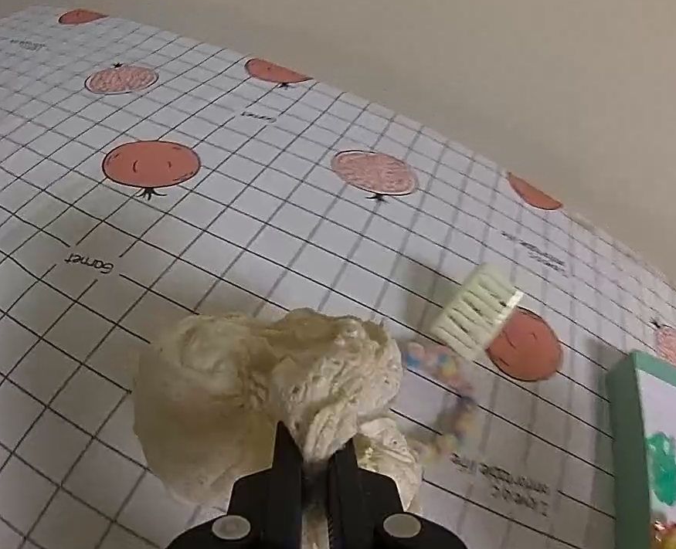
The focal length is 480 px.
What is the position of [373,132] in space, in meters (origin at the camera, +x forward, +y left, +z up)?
(0.434, -0.034, 0.134)

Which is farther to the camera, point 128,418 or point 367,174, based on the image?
point 367,174

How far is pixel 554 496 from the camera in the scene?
23.3 centimetres

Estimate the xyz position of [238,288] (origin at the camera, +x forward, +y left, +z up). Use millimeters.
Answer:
(271, 58, -8)

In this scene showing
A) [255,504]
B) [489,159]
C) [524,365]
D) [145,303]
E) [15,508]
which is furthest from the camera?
[489,159]

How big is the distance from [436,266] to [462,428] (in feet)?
0.404

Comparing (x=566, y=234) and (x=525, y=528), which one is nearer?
(x=525, y=528)

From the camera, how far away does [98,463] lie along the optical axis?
0.181m

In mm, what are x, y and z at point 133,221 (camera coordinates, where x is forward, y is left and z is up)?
(283, 130, 36)

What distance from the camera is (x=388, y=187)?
1.248 feet

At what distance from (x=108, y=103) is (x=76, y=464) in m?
0.316

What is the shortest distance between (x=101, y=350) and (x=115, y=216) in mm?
102

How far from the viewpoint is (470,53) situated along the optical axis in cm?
44.1

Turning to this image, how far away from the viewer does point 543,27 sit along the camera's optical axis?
39.8cm

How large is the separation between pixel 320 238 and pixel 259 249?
4.3 cm

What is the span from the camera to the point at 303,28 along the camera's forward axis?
0.483m

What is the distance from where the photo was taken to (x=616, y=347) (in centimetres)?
33.7

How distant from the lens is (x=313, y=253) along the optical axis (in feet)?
1.003

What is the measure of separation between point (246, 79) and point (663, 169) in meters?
0.452

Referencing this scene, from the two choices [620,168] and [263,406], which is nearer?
[263,406]

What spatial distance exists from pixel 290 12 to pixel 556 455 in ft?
1.640

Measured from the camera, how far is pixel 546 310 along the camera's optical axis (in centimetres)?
33.7

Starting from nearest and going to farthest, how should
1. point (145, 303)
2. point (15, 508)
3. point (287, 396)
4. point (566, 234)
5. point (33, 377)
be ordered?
1. point (287, 396)
2. point (15, 508)
3. point (33, 377)
4. point (145, 303)
5. point (566, 234)
